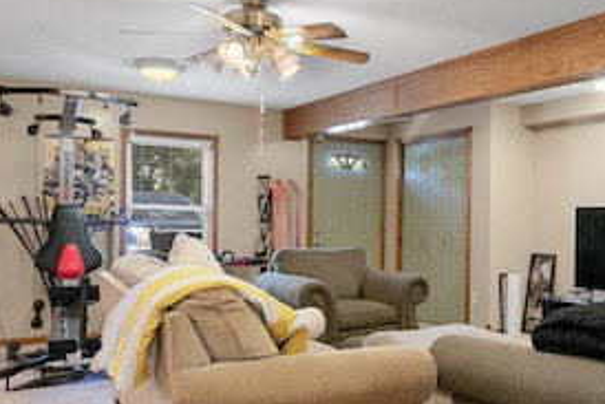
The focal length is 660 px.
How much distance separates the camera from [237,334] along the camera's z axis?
240 centimetres

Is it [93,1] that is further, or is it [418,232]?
[418,232]

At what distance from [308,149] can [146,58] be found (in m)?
2.72

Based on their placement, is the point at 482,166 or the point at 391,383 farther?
the point at 482,166

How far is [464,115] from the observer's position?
21.4ft

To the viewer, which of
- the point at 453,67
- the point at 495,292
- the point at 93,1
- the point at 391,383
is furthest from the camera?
the point at 495,292

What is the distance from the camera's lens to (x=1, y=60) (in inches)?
219

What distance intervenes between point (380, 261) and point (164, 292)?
550cm

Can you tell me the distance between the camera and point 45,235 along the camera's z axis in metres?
6.21

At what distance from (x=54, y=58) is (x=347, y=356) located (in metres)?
3.94

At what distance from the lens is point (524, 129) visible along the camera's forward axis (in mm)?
6319

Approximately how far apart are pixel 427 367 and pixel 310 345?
620 millimetres

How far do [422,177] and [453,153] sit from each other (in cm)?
58

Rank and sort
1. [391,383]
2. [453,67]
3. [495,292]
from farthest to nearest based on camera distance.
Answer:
1. [495,292]
2. [453,67]
3. [391,383]

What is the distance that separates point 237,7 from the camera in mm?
3765

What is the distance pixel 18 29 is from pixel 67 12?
0.65 m

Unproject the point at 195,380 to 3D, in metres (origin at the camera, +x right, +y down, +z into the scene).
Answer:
(-0.33, 0.58, 2.20)

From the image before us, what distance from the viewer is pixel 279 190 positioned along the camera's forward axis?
726 cm

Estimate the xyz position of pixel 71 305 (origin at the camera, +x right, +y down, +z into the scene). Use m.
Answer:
(-1.61, 0.75, 5.03)

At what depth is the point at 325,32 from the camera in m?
3.51

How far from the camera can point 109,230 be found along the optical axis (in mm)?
6043

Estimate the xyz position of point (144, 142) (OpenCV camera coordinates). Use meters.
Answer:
(-1.50, -0.58, 6.77)

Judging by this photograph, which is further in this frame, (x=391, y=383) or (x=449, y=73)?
(x=449, y=73)
